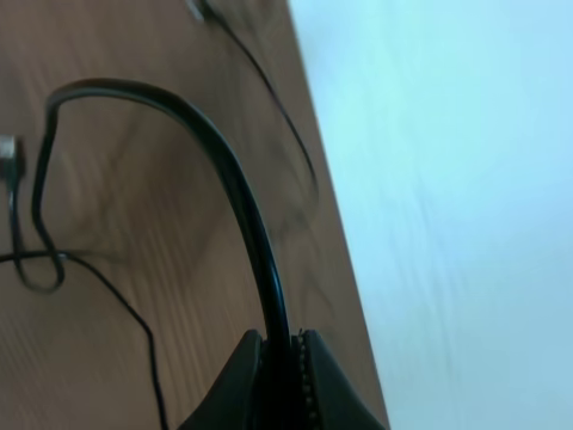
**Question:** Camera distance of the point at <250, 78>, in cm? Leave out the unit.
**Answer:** 48.4

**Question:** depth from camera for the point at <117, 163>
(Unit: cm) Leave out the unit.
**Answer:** 37.6

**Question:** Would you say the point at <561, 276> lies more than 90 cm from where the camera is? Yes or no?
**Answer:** no

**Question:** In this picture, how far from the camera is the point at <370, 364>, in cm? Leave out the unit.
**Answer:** 69.8

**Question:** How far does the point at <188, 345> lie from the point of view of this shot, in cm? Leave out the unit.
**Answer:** 43.7

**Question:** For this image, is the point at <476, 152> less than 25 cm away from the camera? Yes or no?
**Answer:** no

